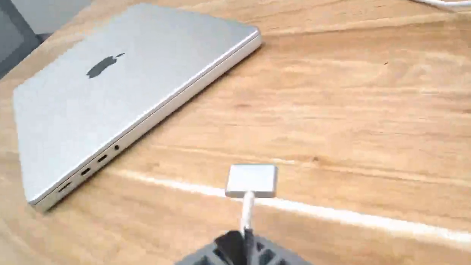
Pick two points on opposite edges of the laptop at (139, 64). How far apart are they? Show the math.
Real size ≈ 22.1 cm
Edge pixels: (19, 158), (206, 14)
Size in the image = √((206 − 19)² + (158 − 14)²) = 236 px
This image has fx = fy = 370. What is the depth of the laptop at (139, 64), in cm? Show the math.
Distance = focal length × real size ÷ size in the image = 370 × 22.1 ÷ 236 = 34.6 cm
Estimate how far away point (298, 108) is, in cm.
23.1
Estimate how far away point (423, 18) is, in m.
0.248
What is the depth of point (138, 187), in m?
0.239
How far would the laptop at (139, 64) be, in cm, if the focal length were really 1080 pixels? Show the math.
Distance = focal length × real size ÷ size in the image = 1080 × 22.1 ÷ 236 = 101.1 cm
